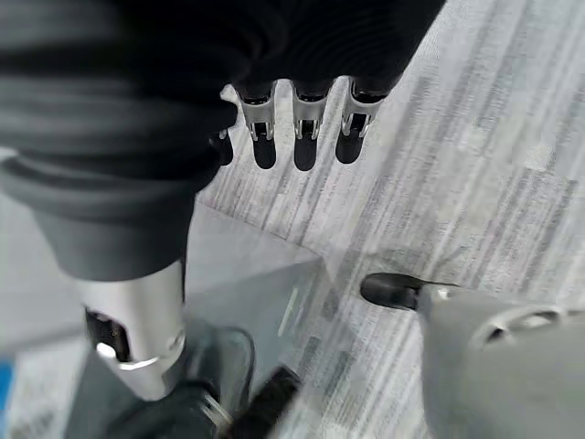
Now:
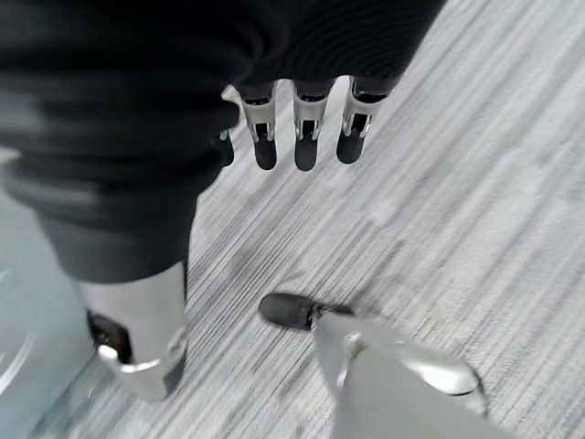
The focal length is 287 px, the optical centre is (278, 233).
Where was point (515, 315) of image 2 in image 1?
out of view
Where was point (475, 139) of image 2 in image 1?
out of view
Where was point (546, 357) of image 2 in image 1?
out of view
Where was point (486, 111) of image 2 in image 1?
out of view
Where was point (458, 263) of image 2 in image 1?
out of view
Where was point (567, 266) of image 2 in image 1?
out of view
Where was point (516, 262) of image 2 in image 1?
out of view
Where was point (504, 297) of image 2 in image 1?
out of view
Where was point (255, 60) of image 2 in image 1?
on the gripper
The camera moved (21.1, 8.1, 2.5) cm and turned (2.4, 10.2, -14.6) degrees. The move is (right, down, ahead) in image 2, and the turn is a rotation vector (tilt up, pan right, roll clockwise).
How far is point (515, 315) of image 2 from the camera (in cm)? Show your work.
Same point in image 1: out of view, so can't triangulate
Depth ≈ 52.3 cm
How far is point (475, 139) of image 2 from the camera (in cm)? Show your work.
Same point in image 1: out of view, so can't triangulate
Depth ≈ 58.0 cm
